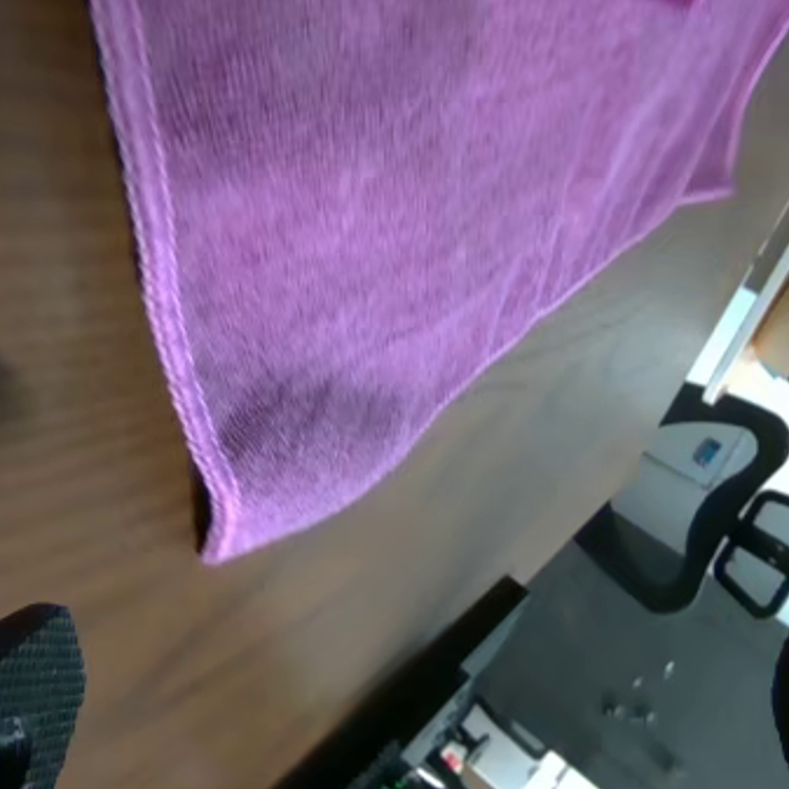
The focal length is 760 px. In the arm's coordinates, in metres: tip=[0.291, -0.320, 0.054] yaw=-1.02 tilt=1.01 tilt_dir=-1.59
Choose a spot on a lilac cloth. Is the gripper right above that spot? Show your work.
Lilac cloth: pixel (422, 125)
Going straight down, the gripper lands at: (85, 392)
Gap right in the image ≈ 0.079 m
Gap up in the image ≈ 0.007 m
Image right, in the arm's axes = (cos(yaw), sin(yaw)) = (cos(-1.02), sin(-1.02)) = (0.523, -0.852)
Image up, in the arm's axes = (-sin(yaw), cos(yaw)) = (0.852, 0.523)
Move = gap right × image right + gap up × image up = 0.079 × (0.523, -0.852) + 0.007 × (0.852, 0.523) = (0.047, -0.064) m
Goal = tip + move = (0.291, -0.320) + (0.047, -0.064) = (0.338, -0.384) m
Distance to move = √(0.047² + (-0.064)²) = 0.079 m
Lined up (within 0.02 m)? 0.079 ≥ 0.02, so no
